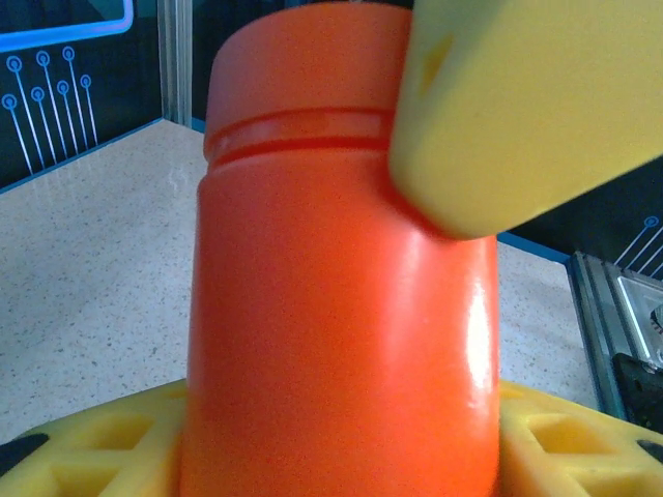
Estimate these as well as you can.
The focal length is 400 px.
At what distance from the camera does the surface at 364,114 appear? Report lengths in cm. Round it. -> About 5 centimeters
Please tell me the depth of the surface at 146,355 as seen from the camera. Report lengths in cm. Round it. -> About 35 centimeters
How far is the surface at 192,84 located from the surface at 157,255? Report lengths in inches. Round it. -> About 16 inches
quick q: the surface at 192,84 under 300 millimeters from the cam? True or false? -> False
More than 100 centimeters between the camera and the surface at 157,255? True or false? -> False
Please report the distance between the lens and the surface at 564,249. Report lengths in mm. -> About 644 millimeters
